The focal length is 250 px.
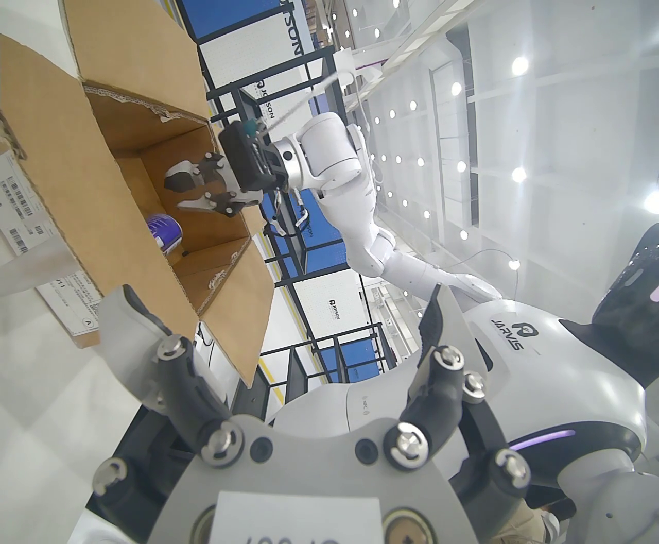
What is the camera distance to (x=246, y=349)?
34.4 cm

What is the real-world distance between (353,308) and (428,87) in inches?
191.49

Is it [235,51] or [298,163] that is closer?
[298,163]

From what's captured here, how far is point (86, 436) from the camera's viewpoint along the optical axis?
0.256 metres

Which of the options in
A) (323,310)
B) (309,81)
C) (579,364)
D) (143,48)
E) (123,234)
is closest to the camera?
(123,234)

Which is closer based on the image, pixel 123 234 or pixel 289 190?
pixel 123 234

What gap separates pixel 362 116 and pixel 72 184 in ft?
25.405

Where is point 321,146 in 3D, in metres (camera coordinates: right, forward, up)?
(0.009, 0.372, 0.199)

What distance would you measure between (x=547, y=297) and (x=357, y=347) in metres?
4.186

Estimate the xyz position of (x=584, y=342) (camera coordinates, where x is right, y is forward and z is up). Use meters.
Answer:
(0.407, 0.343, -0.099)

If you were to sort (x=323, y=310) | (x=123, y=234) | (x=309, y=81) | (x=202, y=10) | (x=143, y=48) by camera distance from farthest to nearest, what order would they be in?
(x=323, y=310), (x=202, y=10), (x=309, y=81), (x=143, y=48), (x=123, y=234)

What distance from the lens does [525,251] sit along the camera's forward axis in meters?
4.551

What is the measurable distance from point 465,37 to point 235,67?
442.4cm

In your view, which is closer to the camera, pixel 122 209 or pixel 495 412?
pixel 122 209

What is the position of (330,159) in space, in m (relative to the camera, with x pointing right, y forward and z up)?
(0.023, 0.373, 0.177)

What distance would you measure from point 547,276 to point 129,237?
6.089 m

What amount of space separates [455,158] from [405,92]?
1936 mm

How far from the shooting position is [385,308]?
5.192 m

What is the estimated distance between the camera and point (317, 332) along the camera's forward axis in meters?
3.854

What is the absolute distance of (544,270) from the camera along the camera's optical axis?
14.289ft

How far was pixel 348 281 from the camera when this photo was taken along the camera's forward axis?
3471 mm

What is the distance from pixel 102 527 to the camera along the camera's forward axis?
9.85 inches

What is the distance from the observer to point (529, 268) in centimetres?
457.9
